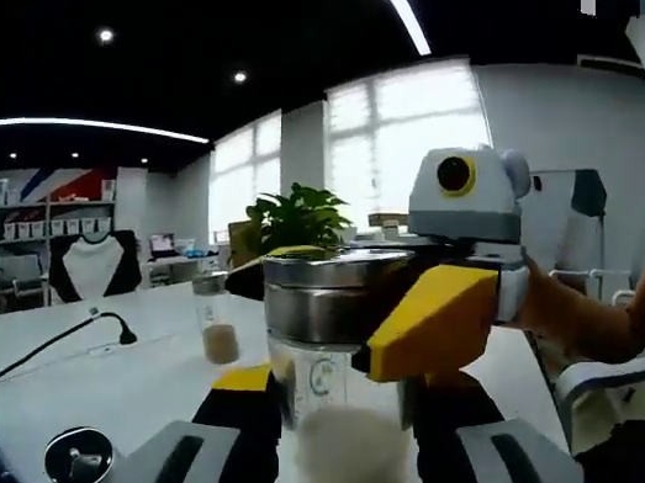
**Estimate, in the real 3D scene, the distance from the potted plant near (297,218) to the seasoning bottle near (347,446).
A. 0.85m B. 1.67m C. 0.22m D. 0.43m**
A. 0.85m

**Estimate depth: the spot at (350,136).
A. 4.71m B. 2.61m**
B. 2.61m

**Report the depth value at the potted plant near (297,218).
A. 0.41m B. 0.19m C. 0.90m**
C. 0.90m

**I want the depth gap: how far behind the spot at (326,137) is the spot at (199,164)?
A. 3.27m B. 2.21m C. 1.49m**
C. 1.49m

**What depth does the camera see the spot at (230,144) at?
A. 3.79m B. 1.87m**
A. 3.79m

